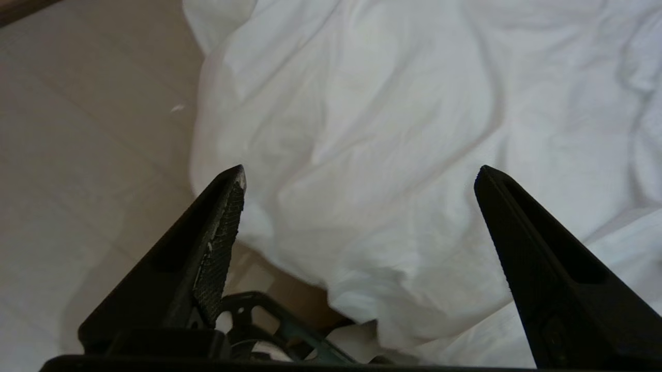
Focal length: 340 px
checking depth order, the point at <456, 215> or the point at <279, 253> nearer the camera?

point at <456, 215>

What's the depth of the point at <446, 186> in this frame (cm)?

40.6

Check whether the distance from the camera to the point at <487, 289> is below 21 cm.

no

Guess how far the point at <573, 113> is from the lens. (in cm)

45.8

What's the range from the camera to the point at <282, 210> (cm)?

45.4

